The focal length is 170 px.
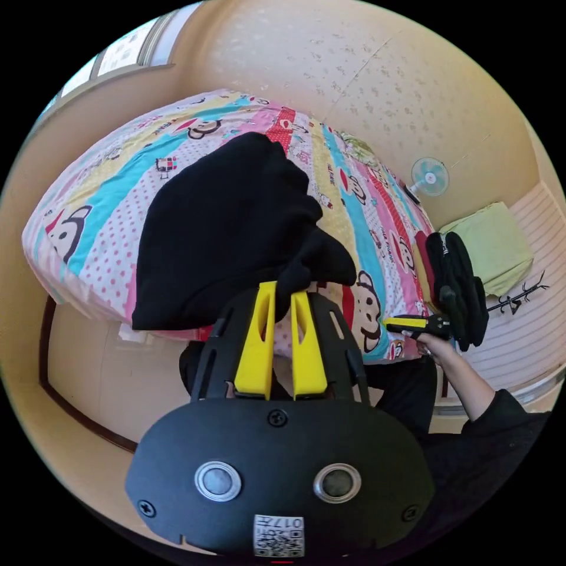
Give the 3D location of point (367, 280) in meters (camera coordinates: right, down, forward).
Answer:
(0.195, -0.020, 0.367)

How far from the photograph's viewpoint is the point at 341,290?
30.2 cm

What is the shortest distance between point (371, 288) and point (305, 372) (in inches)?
14.17

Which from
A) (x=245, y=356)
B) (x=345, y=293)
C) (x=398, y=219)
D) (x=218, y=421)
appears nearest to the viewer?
(x=218, y=421)

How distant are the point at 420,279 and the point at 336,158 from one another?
0.66 m

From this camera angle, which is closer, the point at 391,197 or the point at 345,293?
the point at 345,293

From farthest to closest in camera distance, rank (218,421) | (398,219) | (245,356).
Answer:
(398,219) → (245,356) → (218,421)

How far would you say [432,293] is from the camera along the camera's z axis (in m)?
0.49

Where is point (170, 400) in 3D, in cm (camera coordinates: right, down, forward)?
(-51.2, 49.1, 52.6)

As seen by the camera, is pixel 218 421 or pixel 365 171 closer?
pixel 218 421

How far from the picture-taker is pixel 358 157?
0.83 metres

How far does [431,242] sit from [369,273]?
1.517 ft

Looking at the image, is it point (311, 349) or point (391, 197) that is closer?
point (311, 349)

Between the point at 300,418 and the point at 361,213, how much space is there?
0.60 m

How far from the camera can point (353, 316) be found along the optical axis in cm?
30.3

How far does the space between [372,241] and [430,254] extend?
13.06 inches

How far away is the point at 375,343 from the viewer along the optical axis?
0.32m

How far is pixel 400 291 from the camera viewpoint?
17.07 inches

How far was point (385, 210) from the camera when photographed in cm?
63.1

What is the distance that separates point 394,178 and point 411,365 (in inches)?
56.77

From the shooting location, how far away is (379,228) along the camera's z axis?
533 millimetres

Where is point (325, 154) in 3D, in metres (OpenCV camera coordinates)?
(0.177, -0.605, 0.590)

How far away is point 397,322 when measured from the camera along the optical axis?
0.33m
